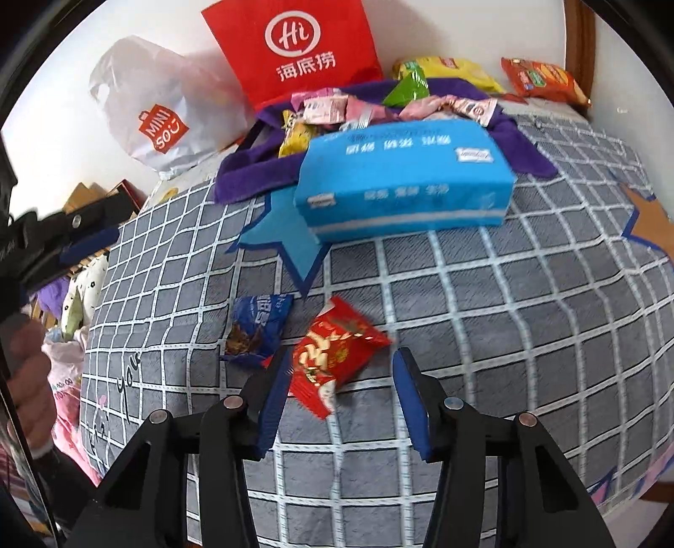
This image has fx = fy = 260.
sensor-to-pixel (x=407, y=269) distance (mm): 185
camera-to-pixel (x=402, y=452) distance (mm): 126
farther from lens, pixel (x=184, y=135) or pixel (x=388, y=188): pixel (x=184, y=135)
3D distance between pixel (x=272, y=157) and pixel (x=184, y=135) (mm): 212
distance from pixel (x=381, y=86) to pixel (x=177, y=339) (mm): 429
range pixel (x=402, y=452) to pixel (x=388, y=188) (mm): 162
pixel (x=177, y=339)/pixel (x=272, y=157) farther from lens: pixel (x=272, y=157)
